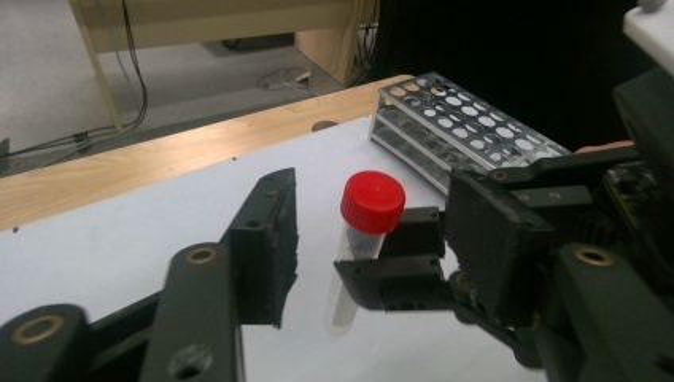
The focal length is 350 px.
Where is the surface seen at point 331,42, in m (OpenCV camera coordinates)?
(-0.031, -0.840, 1.943)

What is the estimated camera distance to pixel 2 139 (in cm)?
135.0

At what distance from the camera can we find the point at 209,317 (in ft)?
0.18

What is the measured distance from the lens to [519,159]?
0.33 metres

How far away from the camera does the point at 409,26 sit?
133.0 centimetres

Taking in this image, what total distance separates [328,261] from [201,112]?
1.53m

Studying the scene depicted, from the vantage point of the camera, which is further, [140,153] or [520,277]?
[140,153]

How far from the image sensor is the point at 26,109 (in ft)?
4.93

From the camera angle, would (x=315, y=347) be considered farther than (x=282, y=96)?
No

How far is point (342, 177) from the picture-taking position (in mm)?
392

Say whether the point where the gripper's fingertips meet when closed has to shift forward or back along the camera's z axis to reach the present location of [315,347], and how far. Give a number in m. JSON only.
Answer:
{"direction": "forward", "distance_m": 0.141}

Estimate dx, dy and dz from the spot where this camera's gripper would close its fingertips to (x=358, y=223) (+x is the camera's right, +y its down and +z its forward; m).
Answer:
(-0.002, 0.004, 0.004)

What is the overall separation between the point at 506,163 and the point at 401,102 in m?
0.13

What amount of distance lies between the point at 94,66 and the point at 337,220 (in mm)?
1387

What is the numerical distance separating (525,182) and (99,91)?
2.02 meters

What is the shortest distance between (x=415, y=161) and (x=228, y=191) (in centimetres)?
21.0

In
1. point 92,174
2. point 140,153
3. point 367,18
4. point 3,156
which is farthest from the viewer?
point 367,18

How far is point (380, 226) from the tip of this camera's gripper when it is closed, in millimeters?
8

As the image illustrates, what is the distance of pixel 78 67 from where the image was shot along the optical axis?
1.80m

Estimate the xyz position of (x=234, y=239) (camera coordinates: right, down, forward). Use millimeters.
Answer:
(-23, 11, 78)

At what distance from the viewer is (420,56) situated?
4.369 ft

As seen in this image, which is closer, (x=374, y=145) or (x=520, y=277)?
(x=520, y=277)

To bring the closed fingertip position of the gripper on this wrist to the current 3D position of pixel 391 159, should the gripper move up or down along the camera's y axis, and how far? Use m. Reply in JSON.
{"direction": "up", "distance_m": 0.046}

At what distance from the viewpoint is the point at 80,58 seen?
186.9cm

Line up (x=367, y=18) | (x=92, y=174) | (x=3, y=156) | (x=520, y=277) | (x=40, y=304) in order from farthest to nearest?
(x=367, y=18)
(x=3, y=156)
(x=92, y=174)
(x=40, y=304)
(x=520, y=277)

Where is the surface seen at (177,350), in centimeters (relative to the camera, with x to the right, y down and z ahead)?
(-2.3, 2.3, 5.0)

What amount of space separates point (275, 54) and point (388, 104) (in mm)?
1975
